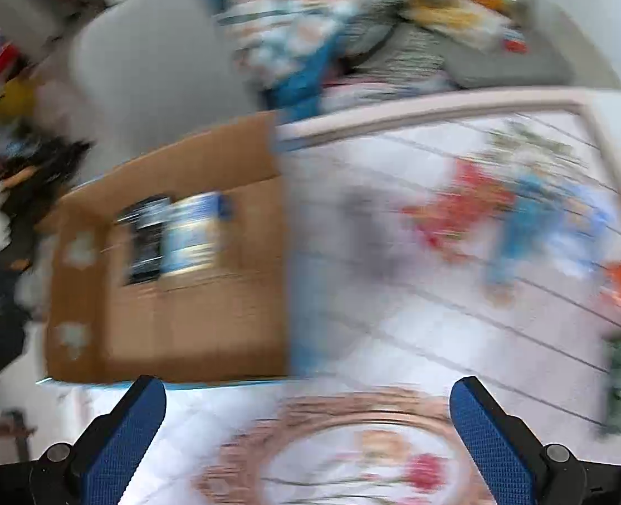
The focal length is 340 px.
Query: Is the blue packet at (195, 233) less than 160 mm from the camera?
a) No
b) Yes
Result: a
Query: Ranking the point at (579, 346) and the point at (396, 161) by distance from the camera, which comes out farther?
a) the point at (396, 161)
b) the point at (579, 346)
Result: a
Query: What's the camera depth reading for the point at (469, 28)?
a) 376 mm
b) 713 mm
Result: b
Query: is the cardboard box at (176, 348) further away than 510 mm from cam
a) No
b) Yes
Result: a
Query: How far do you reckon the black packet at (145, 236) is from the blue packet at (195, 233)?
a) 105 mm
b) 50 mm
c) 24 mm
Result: a
